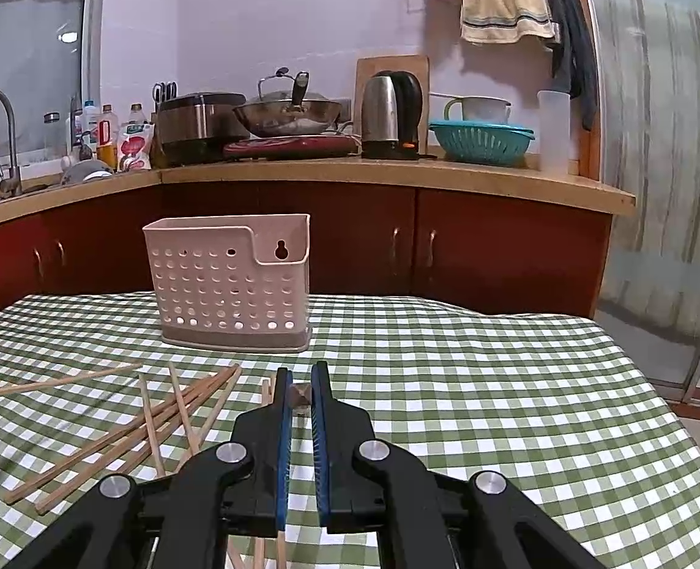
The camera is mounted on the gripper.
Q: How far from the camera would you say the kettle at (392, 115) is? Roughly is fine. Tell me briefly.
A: Maybe 842 millimetres.
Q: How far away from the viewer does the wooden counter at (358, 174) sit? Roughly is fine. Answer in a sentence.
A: It's 699 millimetres away.
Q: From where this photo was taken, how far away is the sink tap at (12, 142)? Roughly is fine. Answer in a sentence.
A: The sink tap at (12, 142) sits about 776 millimetres away.
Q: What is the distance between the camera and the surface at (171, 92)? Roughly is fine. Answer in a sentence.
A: That's 1146 millimetres.
